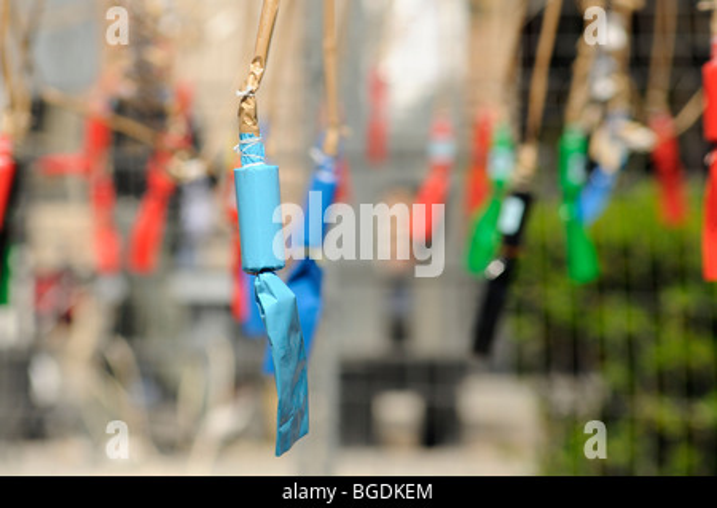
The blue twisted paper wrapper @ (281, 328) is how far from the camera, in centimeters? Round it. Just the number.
55
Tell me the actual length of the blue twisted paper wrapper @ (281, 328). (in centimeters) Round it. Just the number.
14
